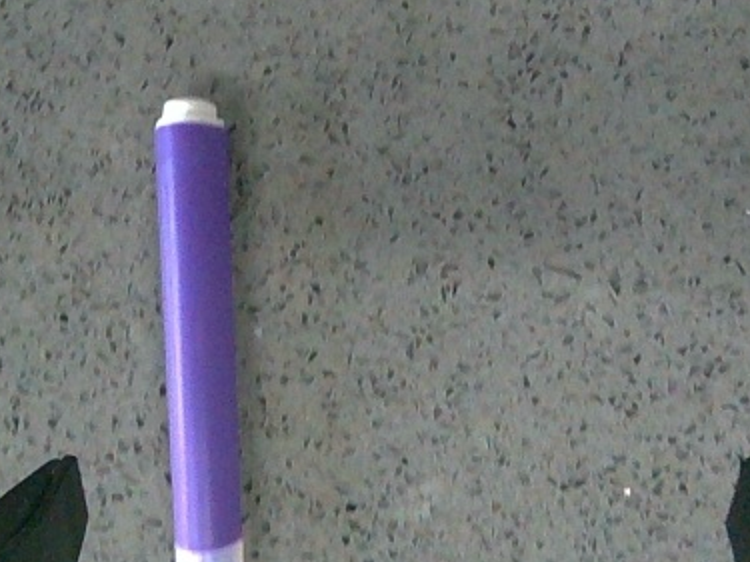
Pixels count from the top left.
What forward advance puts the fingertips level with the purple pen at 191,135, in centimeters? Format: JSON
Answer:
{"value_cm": 9.0}
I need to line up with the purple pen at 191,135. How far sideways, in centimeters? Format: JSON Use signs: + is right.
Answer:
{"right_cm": -3.7}
